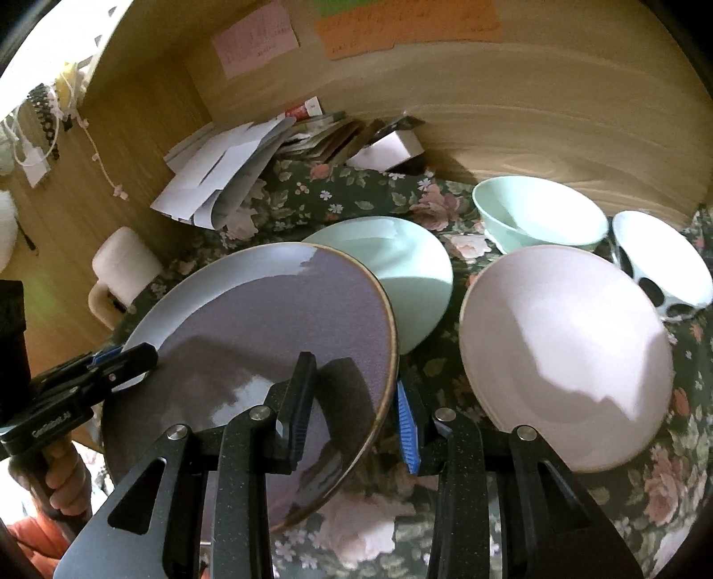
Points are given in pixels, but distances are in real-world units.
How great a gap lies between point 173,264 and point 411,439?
380 millimetres

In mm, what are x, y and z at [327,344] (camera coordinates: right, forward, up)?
(-10, 128, -24)

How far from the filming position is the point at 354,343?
0.121 m

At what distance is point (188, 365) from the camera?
0.501 feet

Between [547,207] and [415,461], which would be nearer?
[415,461]

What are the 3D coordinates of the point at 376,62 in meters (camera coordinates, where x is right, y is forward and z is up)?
(0.032, 0.233, 0.269)

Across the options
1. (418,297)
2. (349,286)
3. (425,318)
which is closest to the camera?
(349,286)

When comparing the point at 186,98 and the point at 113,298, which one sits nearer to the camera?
the point at 113,298

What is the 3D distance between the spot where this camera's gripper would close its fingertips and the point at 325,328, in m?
0.024

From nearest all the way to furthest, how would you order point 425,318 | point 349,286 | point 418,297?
point 349,286 → point 425,318 → point 418,297

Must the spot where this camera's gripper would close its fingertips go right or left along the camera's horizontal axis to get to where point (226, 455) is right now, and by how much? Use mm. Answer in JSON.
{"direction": "left", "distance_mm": 33}

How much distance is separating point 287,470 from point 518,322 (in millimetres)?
181

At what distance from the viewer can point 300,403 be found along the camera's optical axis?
0.269ft

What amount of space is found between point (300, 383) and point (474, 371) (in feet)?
0.290

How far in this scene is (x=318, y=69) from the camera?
264 mm

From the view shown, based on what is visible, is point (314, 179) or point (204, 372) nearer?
point (204, 372)

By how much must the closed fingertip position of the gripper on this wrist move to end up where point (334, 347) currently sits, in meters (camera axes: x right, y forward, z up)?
(-0.008, -0.004, 0.012)

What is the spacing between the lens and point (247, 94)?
0.323 metres

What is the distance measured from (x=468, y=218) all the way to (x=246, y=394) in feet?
0.936

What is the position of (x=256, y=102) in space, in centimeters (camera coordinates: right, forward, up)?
(-14.3, 33.3, 29.8)

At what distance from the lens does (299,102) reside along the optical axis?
314 millimetres

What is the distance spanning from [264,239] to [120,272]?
202mm

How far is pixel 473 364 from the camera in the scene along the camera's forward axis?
12.9 centimetres

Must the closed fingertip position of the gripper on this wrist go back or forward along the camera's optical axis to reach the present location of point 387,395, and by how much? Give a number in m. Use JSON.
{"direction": "back", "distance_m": 0.032}

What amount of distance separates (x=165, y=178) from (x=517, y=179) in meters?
0.496

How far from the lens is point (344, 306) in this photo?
0.138m

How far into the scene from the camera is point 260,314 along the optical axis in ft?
0.531
